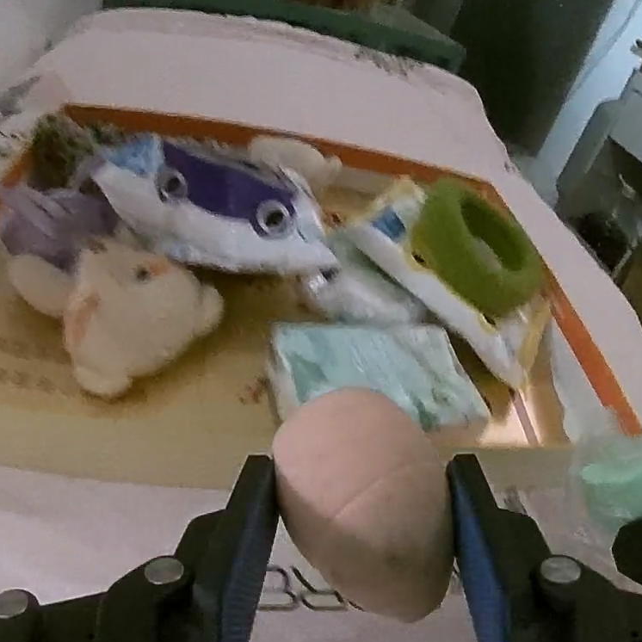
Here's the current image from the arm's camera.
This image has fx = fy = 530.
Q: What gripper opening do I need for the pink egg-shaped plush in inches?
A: 1.4
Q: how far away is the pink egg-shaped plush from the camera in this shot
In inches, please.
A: 4.1
